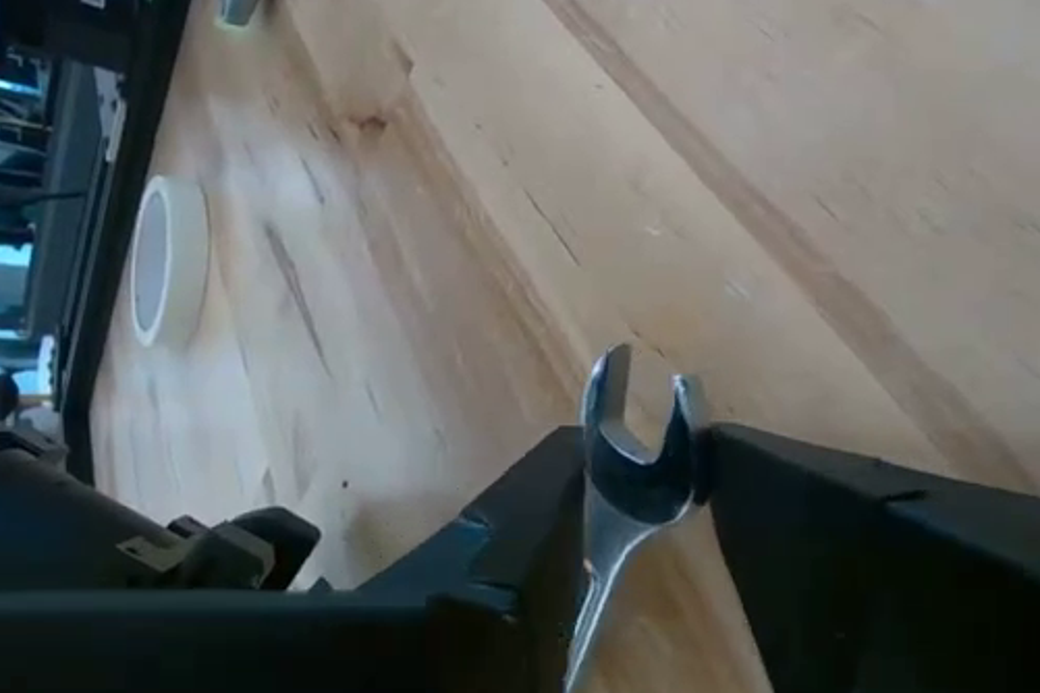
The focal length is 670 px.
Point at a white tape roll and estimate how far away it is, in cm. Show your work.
Position in the image: (169, 256)
Edge pixels: (162, 345), (176, 179)
Size in the image = √((176 − 162)² + (345 − 179)²) = 167 px
Actual size ≈ 9.4 cm
Depth = focal length × actual size ÷ size in the image = 670 × 9.4 ÷ 167 = 37.7 cm
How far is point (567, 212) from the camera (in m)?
0.159
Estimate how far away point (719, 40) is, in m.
0.130
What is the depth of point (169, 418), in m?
0.412
